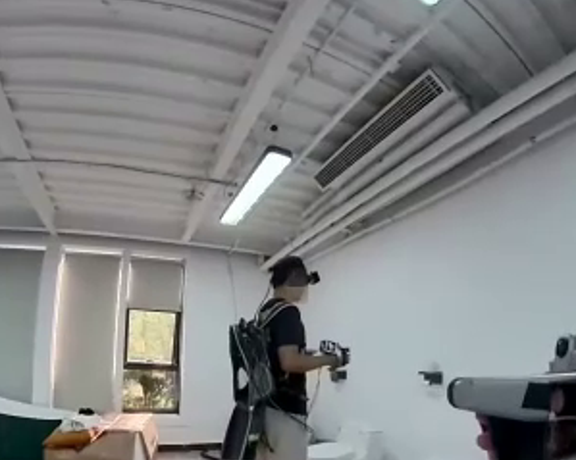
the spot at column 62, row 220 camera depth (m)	2.91
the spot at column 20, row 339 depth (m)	2.29
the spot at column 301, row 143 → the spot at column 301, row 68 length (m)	0.72
